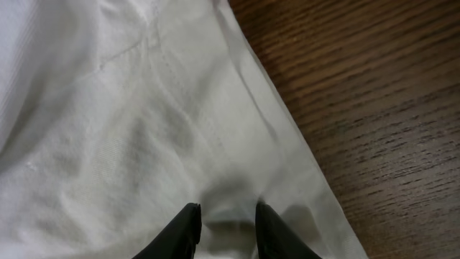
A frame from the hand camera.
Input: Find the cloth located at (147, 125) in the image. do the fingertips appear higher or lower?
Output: lower
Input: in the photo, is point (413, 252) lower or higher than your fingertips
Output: lower
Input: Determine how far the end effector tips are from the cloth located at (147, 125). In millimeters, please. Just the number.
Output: 49
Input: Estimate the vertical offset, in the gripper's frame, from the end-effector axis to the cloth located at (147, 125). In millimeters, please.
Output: 32 up
